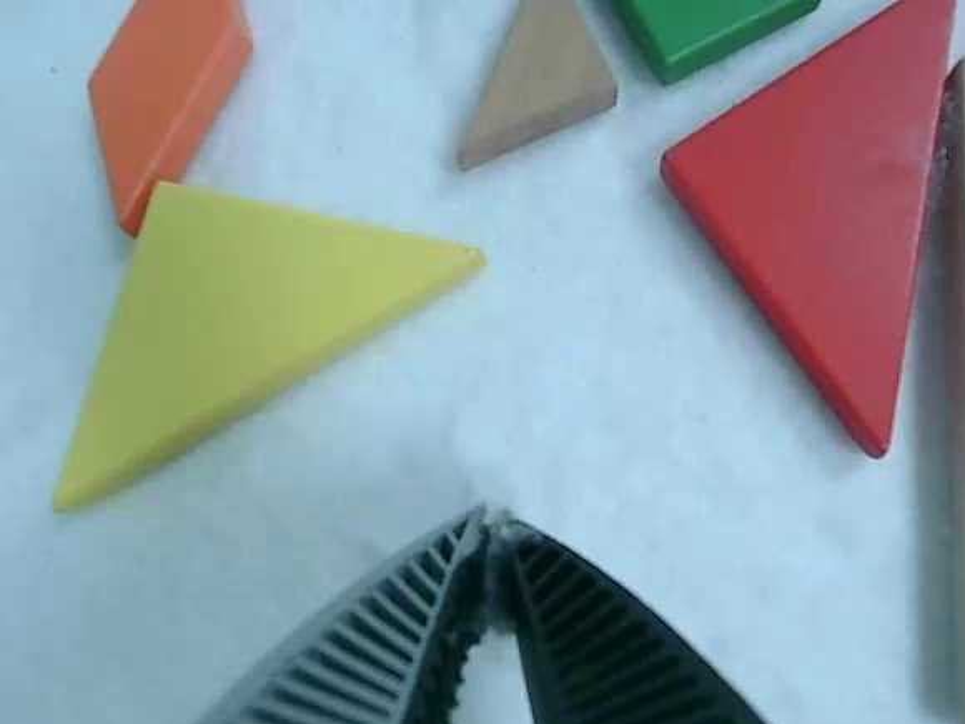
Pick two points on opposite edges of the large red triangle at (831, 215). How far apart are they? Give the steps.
Actual size ≈ 4.3 cm
Edge pixels: (673, 191), (923, 230)
Size in the image = sqrt((923 - 673)^2 + (230 - 191)^2) = 253 px
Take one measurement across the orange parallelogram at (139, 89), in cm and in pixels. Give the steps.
Actual size ≈ 2.5 cm
Edge pixels: (96, 65), (209, 130)
Size in the image = sqrt((209 - 96)^2 + (130 - 65)^2) = 130 px
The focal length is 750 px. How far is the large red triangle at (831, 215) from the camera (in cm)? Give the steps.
Distance = focal length * actual size / size in the image = 750 * 4.3 / 253 = 12.7 cm
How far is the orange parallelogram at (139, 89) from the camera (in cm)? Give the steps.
Distance = focal length * actual size / size in the image = 750 * 2.5 / 130 = 14.4 cm
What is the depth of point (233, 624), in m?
0.139
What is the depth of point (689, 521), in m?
0.131
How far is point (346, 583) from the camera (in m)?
0.136
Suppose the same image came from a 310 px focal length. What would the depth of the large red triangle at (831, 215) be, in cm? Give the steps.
Distance = focal length * actual size / size in the image = 310 * 4.3 / 253 = 5.3 cm
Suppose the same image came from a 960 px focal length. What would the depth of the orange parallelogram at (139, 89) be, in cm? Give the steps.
Distance = focal length * actual size / size in the image = 960 * 2.5 / 130 = 18.5 cm
